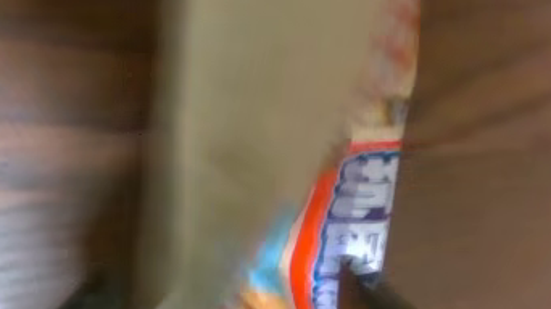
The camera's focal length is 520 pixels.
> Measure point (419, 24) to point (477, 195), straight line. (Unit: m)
about 0.084 m
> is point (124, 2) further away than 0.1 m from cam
yes
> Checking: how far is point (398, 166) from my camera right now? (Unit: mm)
about 220 mm
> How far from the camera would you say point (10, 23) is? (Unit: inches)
about 5.5 in
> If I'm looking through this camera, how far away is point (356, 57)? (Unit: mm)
about 195 mm
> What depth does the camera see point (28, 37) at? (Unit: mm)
about 144 mm
